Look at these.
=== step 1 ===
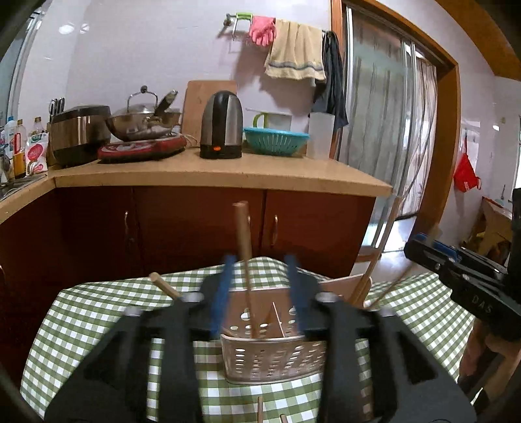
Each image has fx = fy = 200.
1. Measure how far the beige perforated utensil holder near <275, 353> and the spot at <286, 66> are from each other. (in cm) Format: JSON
{"estimate_cm": 105.1}
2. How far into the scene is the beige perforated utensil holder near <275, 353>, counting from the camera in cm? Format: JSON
{"estimate_cm": 15.6}
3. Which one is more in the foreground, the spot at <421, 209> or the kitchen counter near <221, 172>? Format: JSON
{"estimate": "kitchen counter near <221, 172>"}
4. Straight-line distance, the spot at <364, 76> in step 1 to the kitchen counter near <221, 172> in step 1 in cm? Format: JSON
{"estimate_cm": 144.1}
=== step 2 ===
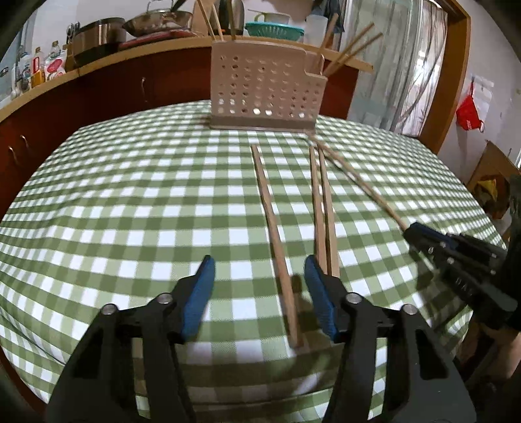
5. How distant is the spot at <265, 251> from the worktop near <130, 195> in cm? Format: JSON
{"estimate_cm": 14.5}
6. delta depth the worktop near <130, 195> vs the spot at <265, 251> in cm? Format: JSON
{"estimate_cm": 2.5}
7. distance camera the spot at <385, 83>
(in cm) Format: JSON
{"estimate_cm": 119.4}
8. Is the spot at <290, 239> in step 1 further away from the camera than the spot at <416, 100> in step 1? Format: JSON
{"estimate": false}
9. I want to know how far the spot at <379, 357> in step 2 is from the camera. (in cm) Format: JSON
{"estimate_cm": 8.9}
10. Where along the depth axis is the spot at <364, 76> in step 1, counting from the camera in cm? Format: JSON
{"estimate_cm": 112.4}
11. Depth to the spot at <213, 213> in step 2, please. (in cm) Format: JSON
{"estimate_cm": 16.9}
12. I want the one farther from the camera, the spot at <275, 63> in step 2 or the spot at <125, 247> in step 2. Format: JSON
{"estimate": "spot at <275, 63> in step 2"}
